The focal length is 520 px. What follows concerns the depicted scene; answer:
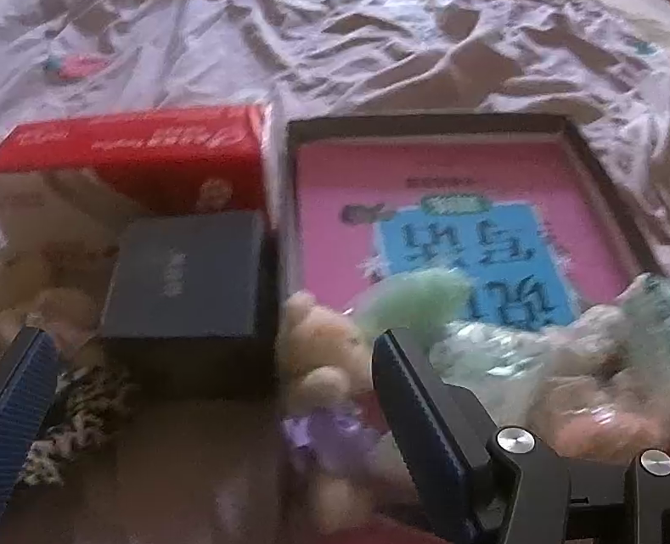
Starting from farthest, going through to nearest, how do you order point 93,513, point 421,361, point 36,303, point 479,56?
point 479,56, point 36,303, point 93,513, point 421,361

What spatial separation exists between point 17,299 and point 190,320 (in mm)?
119

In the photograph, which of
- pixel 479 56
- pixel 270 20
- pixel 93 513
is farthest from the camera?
pixel 270 20

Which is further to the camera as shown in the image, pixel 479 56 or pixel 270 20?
pixel 270 20

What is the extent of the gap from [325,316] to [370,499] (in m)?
0.079

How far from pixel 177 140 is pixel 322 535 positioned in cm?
21.0

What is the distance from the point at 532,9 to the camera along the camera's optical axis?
0.546 metres

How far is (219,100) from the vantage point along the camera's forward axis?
427 millimetres

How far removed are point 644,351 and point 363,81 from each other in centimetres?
30.3

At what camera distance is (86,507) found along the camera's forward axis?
0.688 feet

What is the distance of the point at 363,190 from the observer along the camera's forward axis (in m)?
0.342

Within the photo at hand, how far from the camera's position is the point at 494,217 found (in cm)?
33.0

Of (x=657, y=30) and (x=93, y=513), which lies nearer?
(x=93, y=513)

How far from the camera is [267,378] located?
0.250 metres

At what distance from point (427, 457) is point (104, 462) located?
19.2 centimetres

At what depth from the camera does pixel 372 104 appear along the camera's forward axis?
39.3 centimetres

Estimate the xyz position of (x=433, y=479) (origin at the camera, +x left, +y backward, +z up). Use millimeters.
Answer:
(-19, -89, -37)

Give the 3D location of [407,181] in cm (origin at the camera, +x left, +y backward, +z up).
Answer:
(-4.9, -34.9, 5.9)

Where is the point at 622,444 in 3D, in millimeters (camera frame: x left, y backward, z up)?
(-114, -174, -69)

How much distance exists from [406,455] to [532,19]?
57.6cm

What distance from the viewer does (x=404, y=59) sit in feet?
1.411

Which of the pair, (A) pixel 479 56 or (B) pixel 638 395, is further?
(A) pixel 479 56

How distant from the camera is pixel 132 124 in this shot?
28.0 centimetres
